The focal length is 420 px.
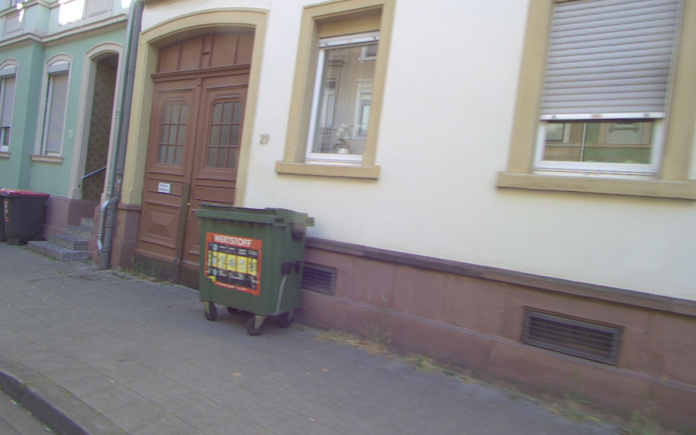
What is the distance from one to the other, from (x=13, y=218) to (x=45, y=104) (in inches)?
112

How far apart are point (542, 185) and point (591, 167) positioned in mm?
511

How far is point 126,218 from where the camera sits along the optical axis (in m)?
7.35

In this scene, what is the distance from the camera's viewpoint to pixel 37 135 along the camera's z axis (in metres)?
9.64

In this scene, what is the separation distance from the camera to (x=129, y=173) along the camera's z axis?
292 inches

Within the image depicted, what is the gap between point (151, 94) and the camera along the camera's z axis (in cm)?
749

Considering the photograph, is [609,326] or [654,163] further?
[654,163]

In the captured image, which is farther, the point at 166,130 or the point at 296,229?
the point at 166,130

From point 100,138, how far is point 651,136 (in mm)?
9596

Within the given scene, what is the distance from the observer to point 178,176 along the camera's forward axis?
23.0 ft

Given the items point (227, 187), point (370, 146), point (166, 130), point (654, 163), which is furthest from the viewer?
point (166, 130)

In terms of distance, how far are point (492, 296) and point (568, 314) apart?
2.12 ft

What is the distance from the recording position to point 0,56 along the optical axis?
10.6 metres

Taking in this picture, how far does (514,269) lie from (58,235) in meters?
8.64

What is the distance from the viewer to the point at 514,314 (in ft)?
12.5

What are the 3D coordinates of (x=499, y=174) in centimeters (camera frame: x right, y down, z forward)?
(149, -40, 409)

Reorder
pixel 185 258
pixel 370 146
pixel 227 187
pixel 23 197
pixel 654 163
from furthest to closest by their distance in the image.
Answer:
pixel 23 197, pixel 185 258, pixel 227 187, pixel 370 146, pixel 654 163

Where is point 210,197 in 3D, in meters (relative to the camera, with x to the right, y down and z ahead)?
(-2.15, -0.30, 6.55)

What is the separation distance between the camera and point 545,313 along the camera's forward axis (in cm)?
371

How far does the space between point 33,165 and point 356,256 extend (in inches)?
351

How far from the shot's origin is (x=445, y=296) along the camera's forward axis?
4.19 metres

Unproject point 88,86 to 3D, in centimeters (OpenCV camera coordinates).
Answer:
(-530, -258, 865)
